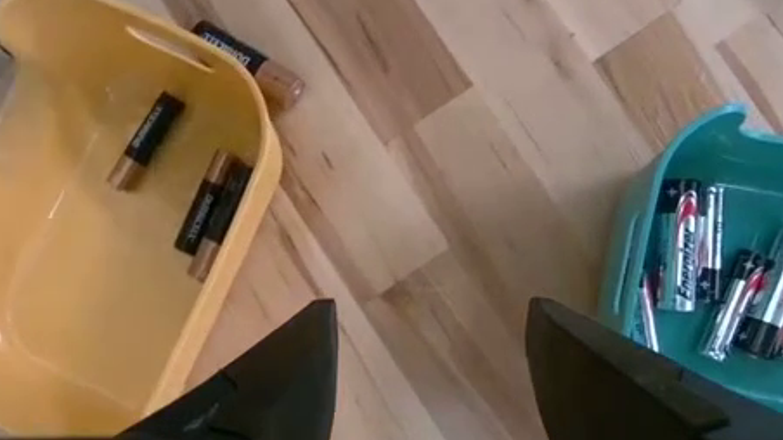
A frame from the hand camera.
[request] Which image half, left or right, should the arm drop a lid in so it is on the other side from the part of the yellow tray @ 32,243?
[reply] right
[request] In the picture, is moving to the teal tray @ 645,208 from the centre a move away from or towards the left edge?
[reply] away from
